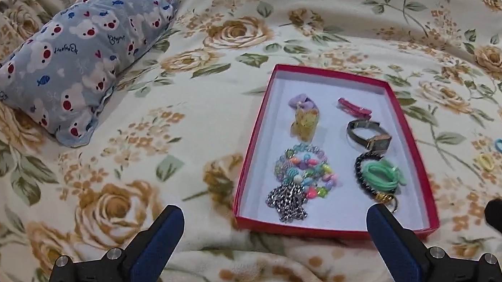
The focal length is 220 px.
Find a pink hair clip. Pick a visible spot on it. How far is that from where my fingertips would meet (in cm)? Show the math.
Where the fingertips would meet: pixel (275, 200), depth ≈ 13.1 cm
Pink hair clip: pixel (355, 109), depth ≈ 32.7 cm
Forward = object depth − fingertip depth = 32.7 − 13.1 = 19.6 cm
Right of the fingertips ≈ 12.4 cm
Down from the fingertips ≈ -8.7 cm
Distance = √(forward² + right² + down²) = √(19.6² + 12.4² + (-8.7)²) = 24.8 cm
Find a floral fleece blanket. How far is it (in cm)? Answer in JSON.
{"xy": [236, 4], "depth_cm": 52.8}
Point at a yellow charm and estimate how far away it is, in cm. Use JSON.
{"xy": [303, 112], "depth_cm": 29.2}
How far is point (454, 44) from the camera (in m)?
0.481
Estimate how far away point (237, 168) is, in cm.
25.7
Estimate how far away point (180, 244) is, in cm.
20.7
